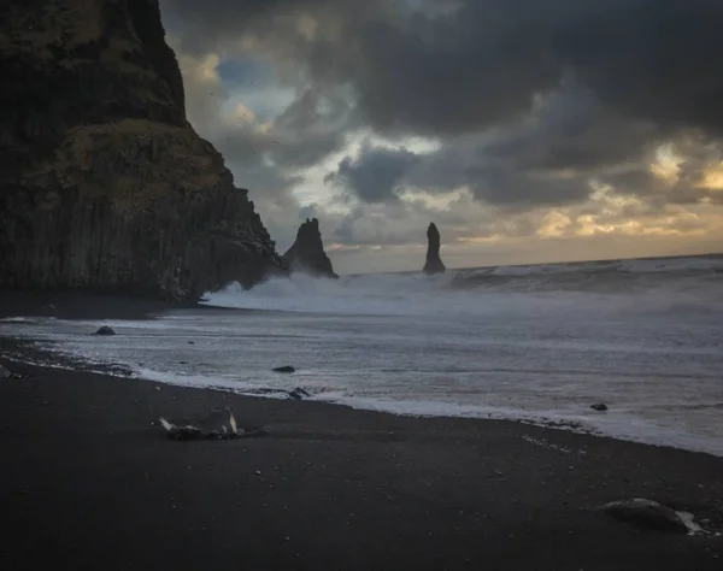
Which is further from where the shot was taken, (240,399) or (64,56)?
(64,56)

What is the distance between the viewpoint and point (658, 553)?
3.54m

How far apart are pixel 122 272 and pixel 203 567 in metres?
45.4

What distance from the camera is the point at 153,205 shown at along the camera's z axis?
4697cm

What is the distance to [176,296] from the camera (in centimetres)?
4612

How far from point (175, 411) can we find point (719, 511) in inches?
227

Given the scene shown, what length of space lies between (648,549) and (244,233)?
51.9 meters

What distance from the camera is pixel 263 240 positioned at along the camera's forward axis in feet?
189

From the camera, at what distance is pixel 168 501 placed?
4113 mm

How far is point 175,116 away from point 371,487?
56.9 metres

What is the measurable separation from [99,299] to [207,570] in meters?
41.5

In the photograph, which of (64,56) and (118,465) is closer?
(118,465)

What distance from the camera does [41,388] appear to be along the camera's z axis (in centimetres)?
864

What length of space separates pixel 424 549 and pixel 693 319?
909 inches

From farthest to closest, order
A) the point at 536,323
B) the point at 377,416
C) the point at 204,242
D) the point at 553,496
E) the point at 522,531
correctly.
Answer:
the point at 204,242 > the point at 536,323 > the point at 377,416 > the point at 553,496 > the point at 522,531

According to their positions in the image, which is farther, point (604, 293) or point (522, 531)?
point (604, 293)

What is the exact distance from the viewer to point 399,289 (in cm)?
6066

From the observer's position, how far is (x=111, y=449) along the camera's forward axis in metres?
5.48

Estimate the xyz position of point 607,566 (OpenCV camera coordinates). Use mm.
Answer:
(1369, 1563, 3371)

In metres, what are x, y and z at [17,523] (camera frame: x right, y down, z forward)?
(-2.05, 1.42, 3.62)

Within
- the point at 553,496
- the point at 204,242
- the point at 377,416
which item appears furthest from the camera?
the point at 204,242

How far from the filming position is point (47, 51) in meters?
48.8

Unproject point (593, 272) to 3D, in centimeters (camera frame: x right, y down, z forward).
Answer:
(1988, -108, 5200)
